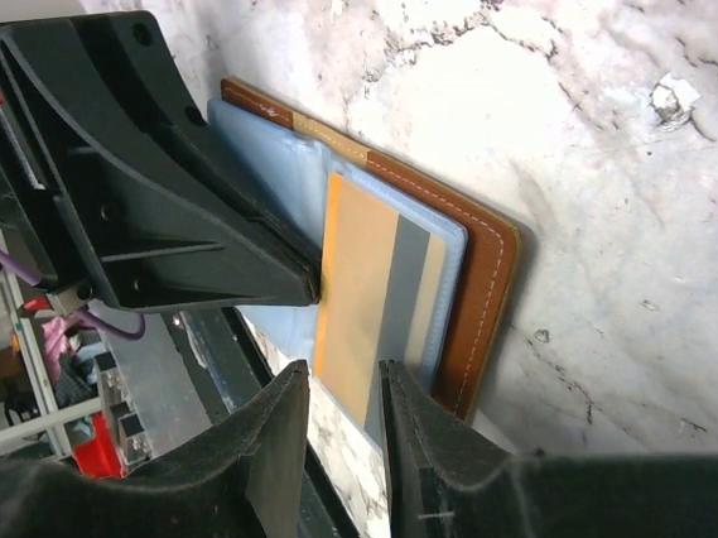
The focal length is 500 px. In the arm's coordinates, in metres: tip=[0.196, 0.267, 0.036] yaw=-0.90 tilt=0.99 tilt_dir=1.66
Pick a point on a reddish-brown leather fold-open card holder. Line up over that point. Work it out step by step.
Reddish-brown leather fold-open card holder: at (488, 291)
Where the gripper would land: (387, 355)
Error right in the picture ≈ 0.035 m
Error up in the picture ≈ 0.031 m
Picture right, in the arm's axes = (cos(yaw), sin(yaw)) = (cos(-0.90), sin(-0.90)) = (0.622, -0.783)
Picture up, in the arm's axes = (-sin(yaw), cos(yaw)) = (0.783, 0.622)
Move = error right × picture right + error up × picture up = 0.035 × (0.622, -0.783) + 0.031 × (0.783, 0.622) = (0.046, -0.008) m
Target = tip + move = (0.196, 0.267) + (0.046, -0.008) = (0.242, 0.259) m
Length of the move = √(0.046² + (-0.008)²) = 0.047 m
Already lined up (within 0.02 m)? 0.047 ≥ 0.02, so no
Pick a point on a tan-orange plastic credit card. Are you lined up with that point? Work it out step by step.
Tan-orange plastic credit card: at (356, 291)
Where the gripper would land: (387, 355)
Error right in the picture ≈ -0.016 m
Error up in the picture ≈ 0.017 m
Picture right, in the arm's axes = (cos(yaw), sin(yaw)) = (cos(-0.90), sin(-0.90)) = (0.622, -0.783)
Picture up, in the arm's axes = (-sin(yaw), cos(yaw)) = (0.783, 0.622)
Move = error right × picture right + error up × picture up = -0.016 × (0.622, -0.783) + 0.017 × (0.783, 0.622) = (0.003, 0.023) m
Target = tip + move = (0.196, 0.267) + (0.003, 0.023) = (0.199, 0.290) m
Length of the move = √(0.003² + 0.023²) = 0.023 m
Lined up (within 0.02 m)? 0.023 ≥ 0.02, so no
